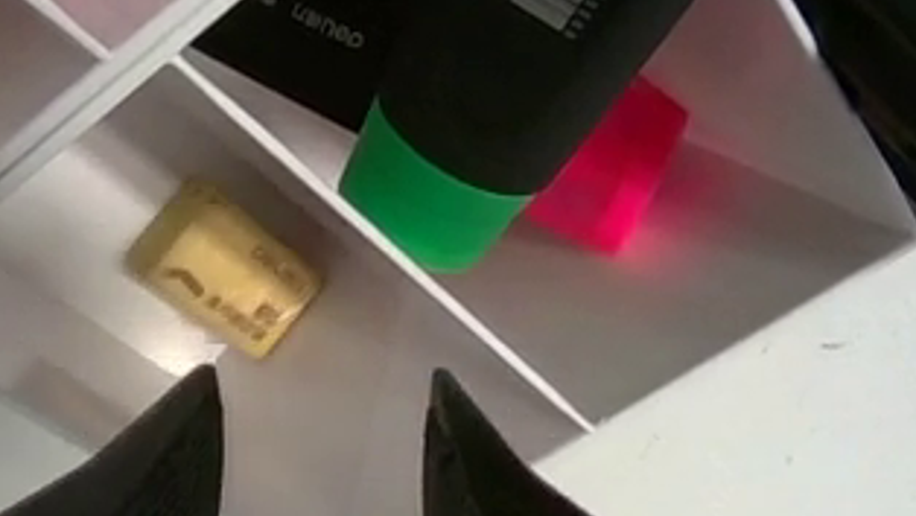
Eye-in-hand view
Width across the tan barcoded eraser, please.
[A] 0.022 metres
[B] 0.038 metres
A
How long is the tan barcoded eraser from one end to the other?
[A] 0.022 metres
[B] 0.015 metres
[C] 0.051 metres
[D] 0.033 metres
D
